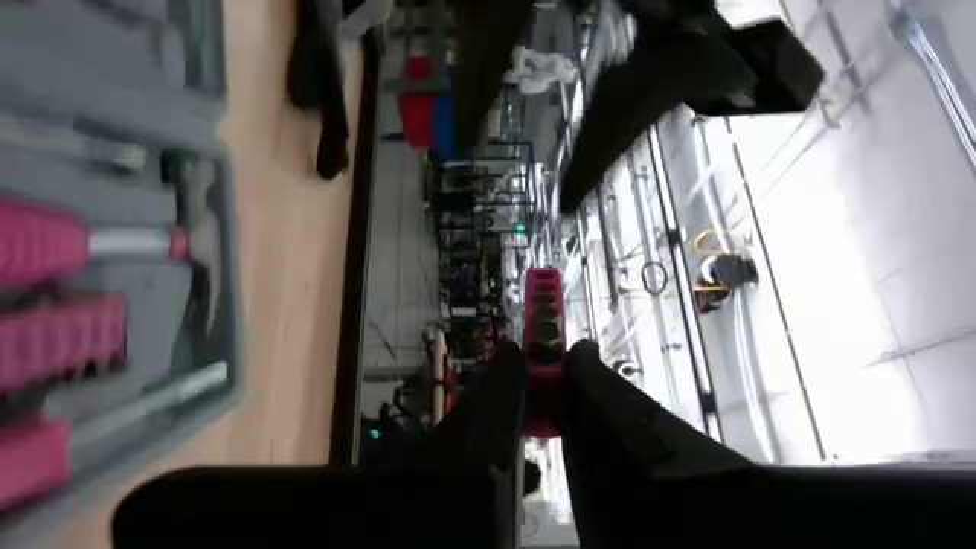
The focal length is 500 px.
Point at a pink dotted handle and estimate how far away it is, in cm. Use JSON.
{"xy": [41, 235], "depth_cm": 13.3}
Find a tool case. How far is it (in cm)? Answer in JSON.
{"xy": [113, 81], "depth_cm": 16.0}
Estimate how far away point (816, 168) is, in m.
3.055
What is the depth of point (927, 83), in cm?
234.9
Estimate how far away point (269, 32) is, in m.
0.339
